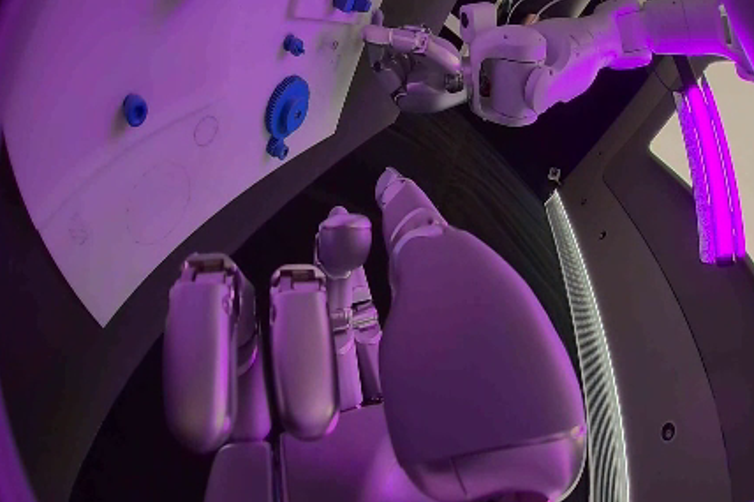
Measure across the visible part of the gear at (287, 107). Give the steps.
Actual size: about 7.7 cm
Edge pixels: (266, 150), (301, 80)
Size in pixels = sqrt((301 - 266)^2 + (150 - 80)^2) = 78 px
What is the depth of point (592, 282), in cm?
162.3
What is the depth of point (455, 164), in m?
1.550
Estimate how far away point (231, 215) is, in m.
0.262
